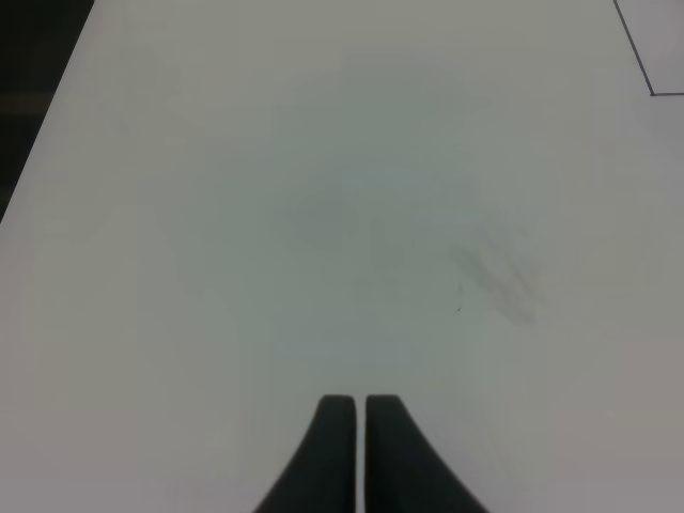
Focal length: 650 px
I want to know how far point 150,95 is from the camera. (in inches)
It's 20.9 in away.
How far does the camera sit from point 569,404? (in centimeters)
The camera is 36.3 cm from point 569,404.
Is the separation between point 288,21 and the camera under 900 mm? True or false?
True.
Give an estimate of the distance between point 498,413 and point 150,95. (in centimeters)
~36.7 cm
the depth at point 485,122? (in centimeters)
The camera is 49.3 cm from point 485,122.
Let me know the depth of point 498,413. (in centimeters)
Roughly 36.2 cm from the viewpoint.
